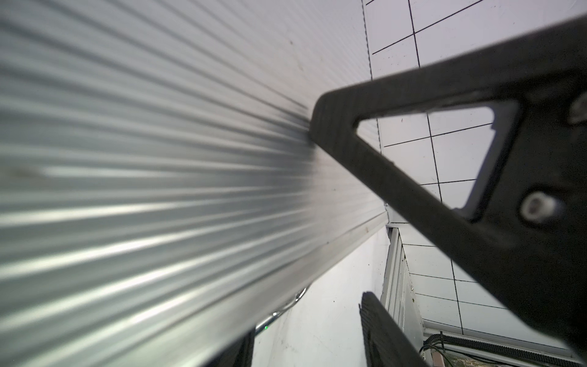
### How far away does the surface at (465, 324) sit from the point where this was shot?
46.4 centimetres.

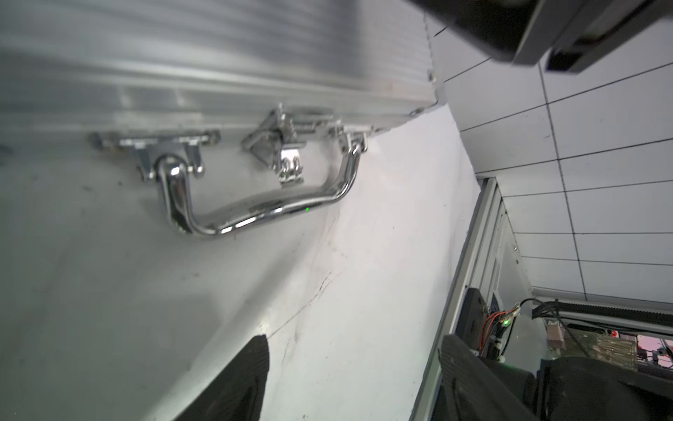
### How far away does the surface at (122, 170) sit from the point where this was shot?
8.9 centimetres.

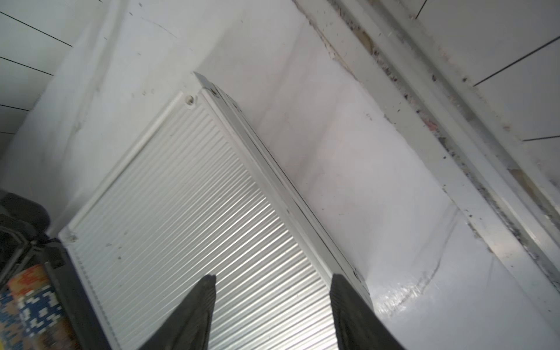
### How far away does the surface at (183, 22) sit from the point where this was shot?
22.3 centimetres.

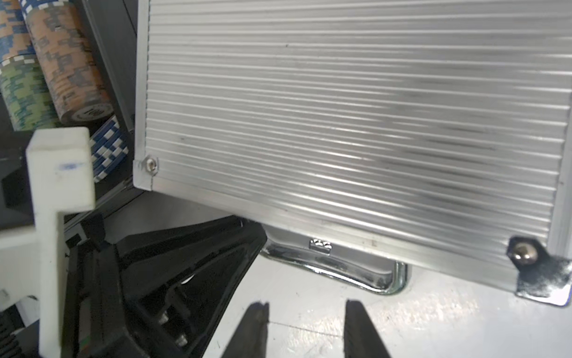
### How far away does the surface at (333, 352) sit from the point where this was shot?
21.9 centimetres.

